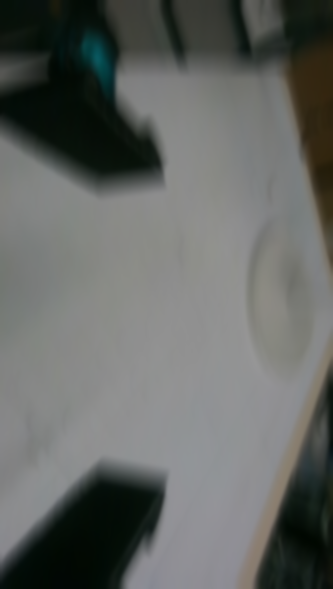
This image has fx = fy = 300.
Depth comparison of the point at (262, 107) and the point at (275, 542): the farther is the point at (275, 542).
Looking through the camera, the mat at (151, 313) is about 256mm away.
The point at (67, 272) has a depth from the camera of 202mm.
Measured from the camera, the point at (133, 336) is 240mm away.
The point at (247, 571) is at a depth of 342mm.
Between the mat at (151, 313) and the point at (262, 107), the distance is 384mm.
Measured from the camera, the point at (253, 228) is 398mm away.
